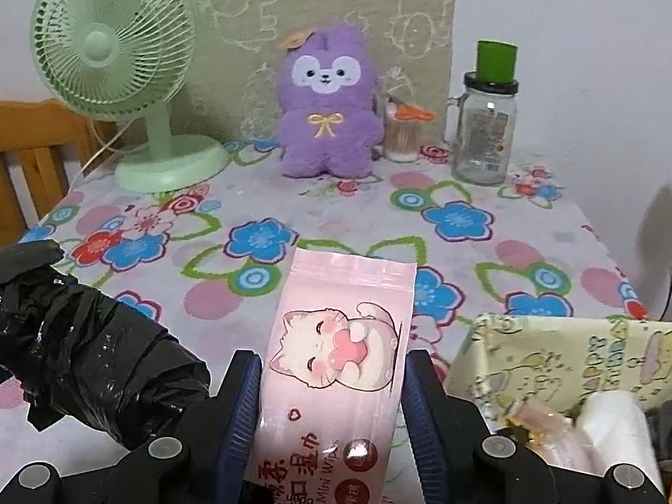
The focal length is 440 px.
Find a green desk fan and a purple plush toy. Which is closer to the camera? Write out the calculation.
Green desk fan: at (111, 35), depth ≈ 39.5 cm
Purple plush toy: at (327, 129), depth ≈ 54.5 cm
Compare the depths: 39.5 < 54.5
Closer: green desk fan
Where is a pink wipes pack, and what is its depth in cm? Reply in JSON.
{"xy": [339, 335], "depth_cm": 12.1}
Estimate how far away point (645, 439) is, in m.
0.18
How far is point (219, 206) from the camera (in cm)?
51.7
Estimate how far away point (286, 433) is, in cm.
10.9
